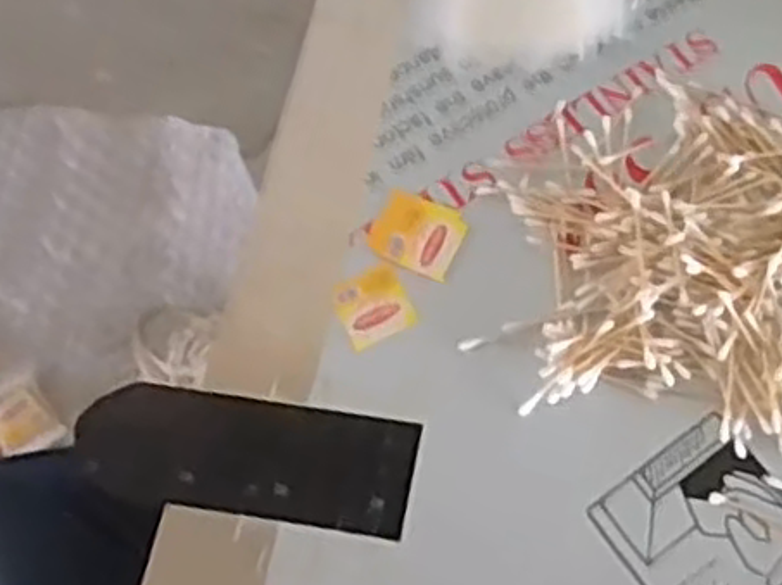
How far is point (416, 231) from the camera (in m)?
0.636
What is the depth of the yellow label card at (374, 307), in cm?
61.7
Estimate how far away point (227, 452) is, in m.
0.564
